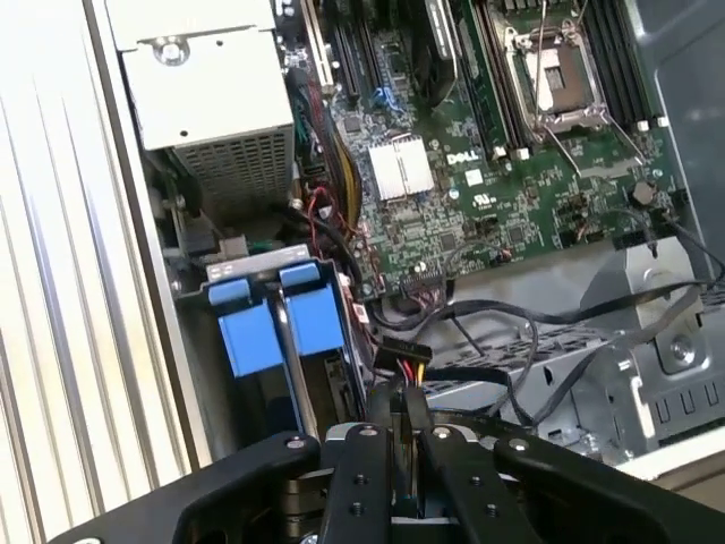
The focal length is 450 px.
The distance from the camera to pixel (475,297) is 0.37 m.
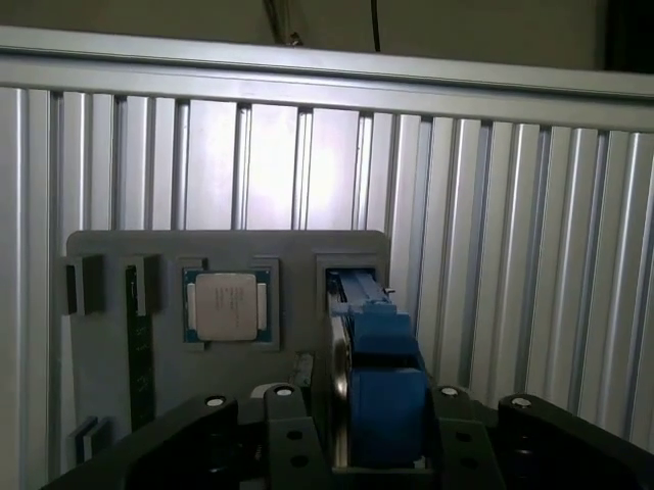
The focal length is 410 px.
The distance from the camera to the disk near (380,388) is 0.11 m.
